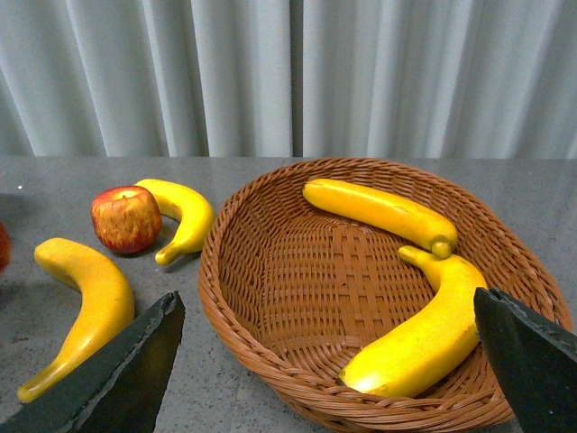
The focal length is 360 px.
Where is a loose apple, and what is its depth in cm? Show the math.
Pixel: (126, 218)
Edge pixels: (119, 187), (135, 253)
Apparent span = √((135 − 119)² + (253 − 187)²) = 68 px
Actual span ≈ 7.3 cm
Distance = focal length × actual span / apparent span = 360 × 7.3 / 68 = 38.6 cm
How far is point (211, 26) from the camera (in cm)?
55.6
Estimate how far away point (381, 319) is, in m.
0.291
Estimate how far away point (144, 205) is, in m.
0.379
